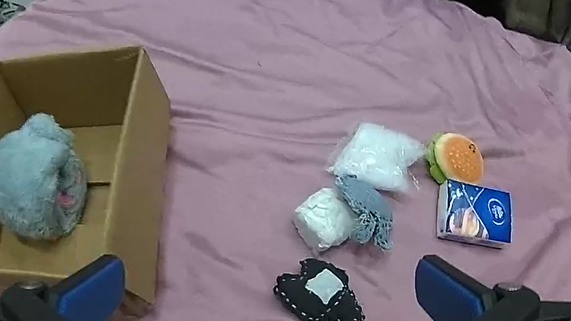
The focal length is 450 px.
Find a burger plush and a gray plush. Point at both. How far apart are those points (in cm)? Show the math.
Burger plush: at (453, 157), depth: about 38.0 cm
Gray plush: at (373, 214), depth: about 32.7 cm
Difference in the image plane: about 9.7 cm
Depth difference = 38.0 - 32.7 = 5.3 cm
Total distance = sqrt(difference in the image plane^2 + depth difference^2) = sqrt(9.7^2 + 5.3^2) = 11.1 cm
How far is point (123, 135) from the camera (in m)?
0.28
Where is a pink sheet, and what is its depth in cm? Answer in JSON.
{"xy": [274, 44], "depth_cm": 49.4}
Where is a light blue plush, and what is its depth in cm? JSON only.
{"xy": [32, 173], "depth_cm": 29.7}
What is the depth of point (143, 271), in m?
0.28
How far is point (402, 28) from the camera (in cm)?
51.7
